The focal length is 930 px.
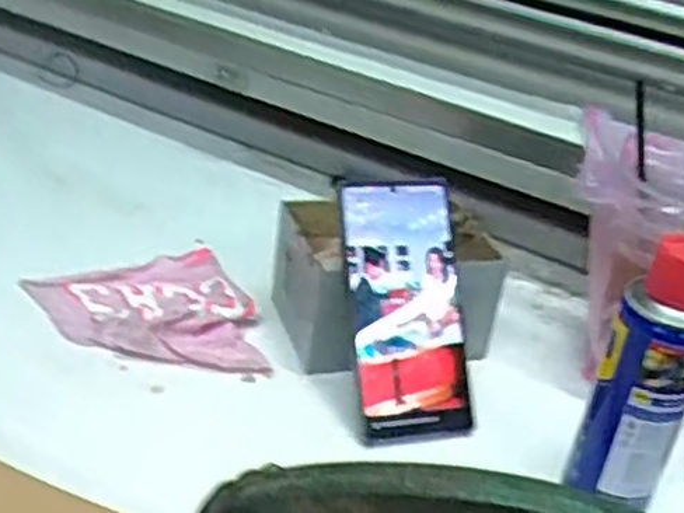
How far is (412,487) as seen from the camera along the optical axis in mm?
202

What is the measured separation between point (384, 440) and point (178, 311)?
0.173 meters

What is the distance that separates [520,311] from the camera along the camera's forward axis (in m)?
0.732

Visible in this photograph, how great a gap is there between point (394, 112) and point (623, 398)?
1.200ft

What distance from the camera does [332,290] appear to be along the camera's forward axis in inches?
23.27

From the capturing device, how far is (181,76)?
0.940m

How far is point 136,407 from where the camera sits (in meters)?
0.581

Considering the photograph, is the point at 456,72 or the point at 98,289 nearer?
the point at 98,289

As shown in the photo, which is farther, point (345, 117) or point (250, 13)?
point (250, 13)

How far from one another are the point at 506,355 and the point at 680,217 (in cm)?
16.0

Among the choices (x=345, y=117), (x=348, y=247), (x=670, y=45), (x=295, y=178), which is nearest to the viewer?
(x=348, y=247)

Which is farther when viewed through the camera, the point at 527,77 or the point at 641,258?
the point at 527,77

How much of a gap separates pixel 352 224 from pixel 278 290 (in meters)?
0.115

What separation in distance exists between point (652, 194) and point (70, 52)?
68.3cm

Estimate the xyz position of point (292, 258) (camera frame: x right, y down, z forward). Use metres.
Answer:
(-0.036, 0.002, 0.675)

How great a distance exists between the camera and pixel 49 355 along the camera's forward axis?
1.978 feet

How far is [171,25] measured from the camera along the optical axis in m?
0.904

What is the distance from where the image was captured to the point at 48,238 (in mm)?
753

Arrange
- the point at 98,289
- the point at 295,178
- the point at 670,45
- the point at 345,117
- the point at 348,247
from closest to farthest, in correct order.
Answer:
the point at 348,247 < the point at 98,289 < the point at 670,45 < the point at 345,117 < the point at 295,178

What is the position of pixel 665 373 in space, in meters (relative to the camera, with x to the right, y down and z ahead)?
(0.166, 0.060, 0.474)

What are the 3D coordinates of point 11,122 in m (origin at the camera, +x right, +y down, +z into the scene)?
(-0.331, -0.134, 0.932)

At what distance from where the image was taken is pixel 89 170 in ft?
2.751

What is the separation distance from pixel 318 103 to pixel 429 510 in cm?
65.9
